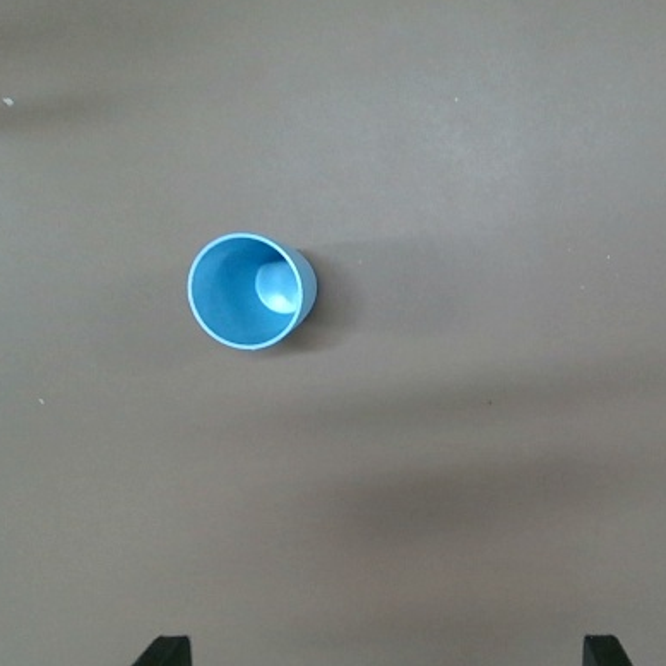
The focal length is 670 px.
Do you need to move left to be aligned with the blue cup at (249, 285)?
Yes.
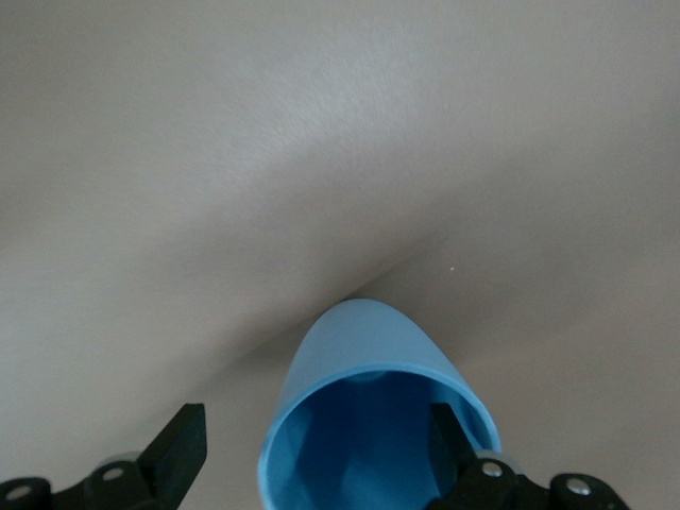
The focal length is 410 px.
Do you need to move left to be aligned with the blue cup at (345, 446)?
No.
